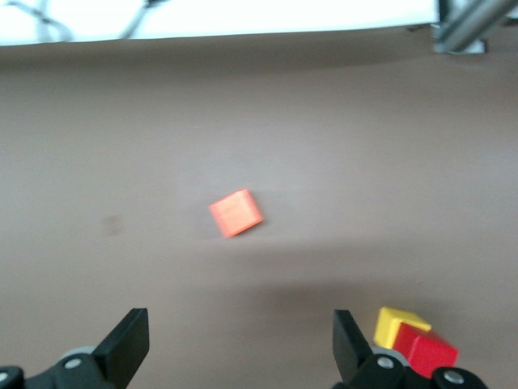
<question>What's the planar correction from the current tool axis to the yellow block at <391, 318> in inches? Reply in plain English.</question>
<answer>Aligning the claw with the yellow block at <391, 318> in the gripper frame takes 7 inches to the right and 5 inches down.</answer>
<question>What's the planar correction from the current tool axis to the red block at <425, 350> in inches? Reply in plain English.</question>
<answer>Aligning the claw with the red block at <425, 350> in the gripper frame takes 8 inches to the right and 5 inches down.</answer>
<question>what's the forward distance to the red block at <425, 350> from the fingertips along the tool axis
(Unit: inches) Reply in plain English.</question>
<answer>The forward offset of the red block at <425, 350> from the gripper's fingertips along the tool axis is 7 inches.</answer>
